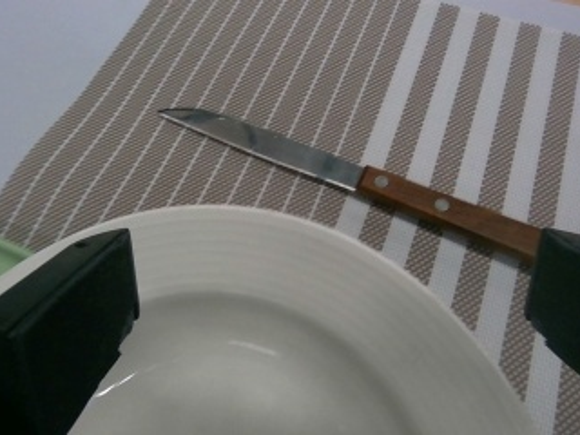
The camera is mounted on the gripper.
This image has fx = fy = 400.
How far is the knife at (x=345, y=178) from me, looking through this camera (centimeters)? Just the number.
18.3
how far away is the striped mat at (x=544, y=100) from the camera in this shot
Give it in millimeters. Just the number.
200
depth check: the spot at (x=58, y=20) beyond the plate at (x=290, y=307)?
Yes
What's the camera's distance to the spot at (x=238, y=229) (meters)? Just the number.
0.141
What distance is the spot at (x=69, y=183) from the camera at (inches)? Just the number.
7.5
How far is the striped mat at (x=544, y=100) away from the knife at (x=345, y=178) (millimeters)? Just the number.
115
